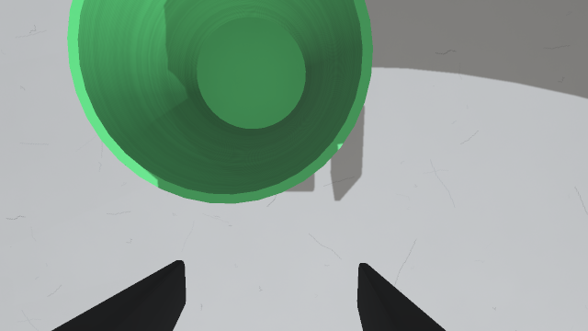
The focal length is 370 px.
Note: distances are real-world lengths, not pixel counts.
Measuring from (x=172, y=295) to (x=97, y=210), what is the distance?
108 millimetres

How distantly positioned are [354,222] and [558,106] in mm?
124

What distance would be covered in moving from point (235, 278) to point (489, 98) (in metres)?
0.17

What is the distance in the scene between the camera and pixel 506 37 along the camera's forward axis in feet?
0.62

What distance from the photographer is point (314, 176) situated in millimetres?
201

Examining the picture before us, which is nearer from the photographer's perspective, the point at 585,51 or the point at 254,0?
the point at 254,0

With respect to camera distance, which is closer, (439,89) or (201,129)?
(201,129)

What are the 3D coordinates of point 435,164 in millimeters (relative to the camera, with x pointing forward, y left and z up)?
(201, -77, 1)

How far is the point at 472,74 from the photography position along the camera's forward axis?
192 millimetres

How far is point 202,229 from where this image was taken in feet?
0.68

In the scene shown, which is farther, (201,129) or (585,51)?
(585,51)

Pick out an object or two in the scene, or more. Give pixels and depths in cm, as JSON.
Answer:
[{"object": "cup", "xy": [221, 88], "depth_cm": 18.9}]

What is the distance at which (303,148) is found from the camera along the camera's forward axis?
12.9 cm

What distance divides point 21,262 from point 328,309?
0.583 ft

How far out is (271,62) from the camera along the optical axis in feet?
0.61

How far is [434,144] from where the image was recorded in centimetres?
19.9

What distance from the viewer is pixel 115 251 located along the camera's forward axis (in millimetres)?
208

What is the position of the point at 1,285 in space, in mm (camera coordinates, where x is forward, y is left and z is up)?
(212, 168, -69)
